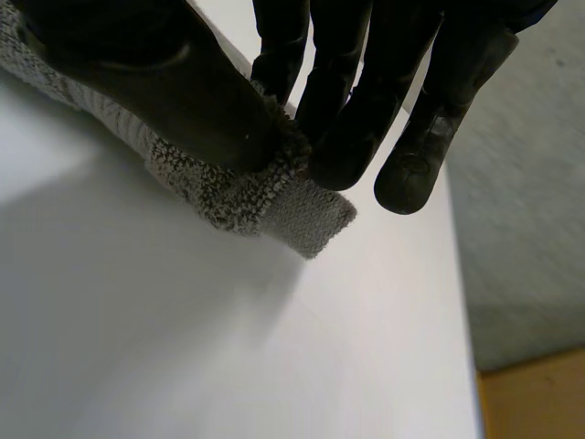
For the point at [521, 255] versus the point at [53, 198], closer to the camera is the point at [53, 198].
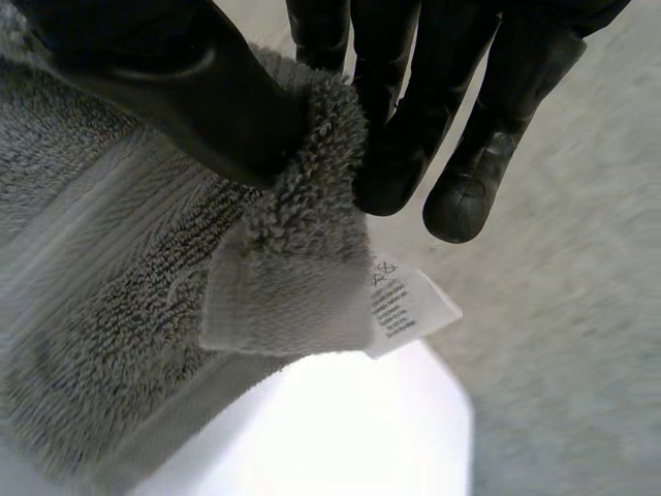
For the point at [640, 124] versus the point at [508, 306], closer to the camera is the point at [640, 124].
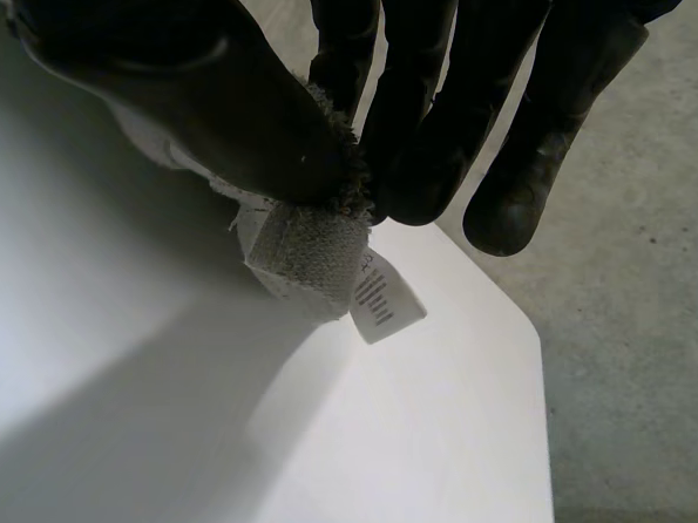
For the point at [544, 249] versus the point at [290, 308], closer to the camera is the point at [290, 308].
